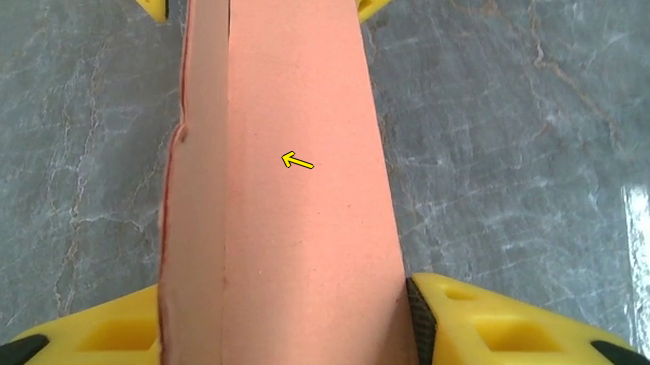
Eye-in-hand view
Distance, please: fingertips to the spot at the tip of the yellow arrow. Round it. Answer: 0.03 metres.
